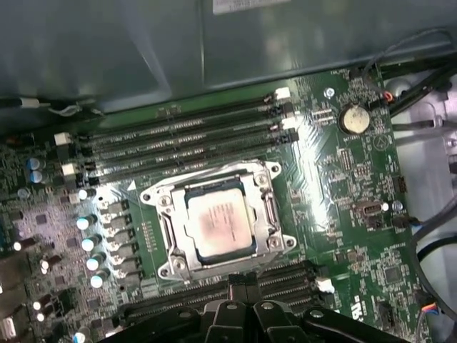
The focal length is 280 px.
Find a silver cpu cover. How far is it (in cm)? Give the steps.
Pixel: (218, 212)
Opposite edges: (163, 234), (276, 208)
Size in the image = sqrt((276 - 163)^2 + (234 - 208)^2) = 116 px
Actual size: about 8.2 cm
Distance from the camera = focal length * actual size / size in the image = 280 * 8.2 / 116 = 19.8 cm
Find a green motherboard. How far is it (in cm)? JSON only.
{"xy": [337, 192], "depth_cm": 21.2}
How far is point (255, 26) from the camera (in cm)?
11.9
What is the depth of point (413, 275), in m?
0.219
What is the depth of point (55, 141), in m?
0.196
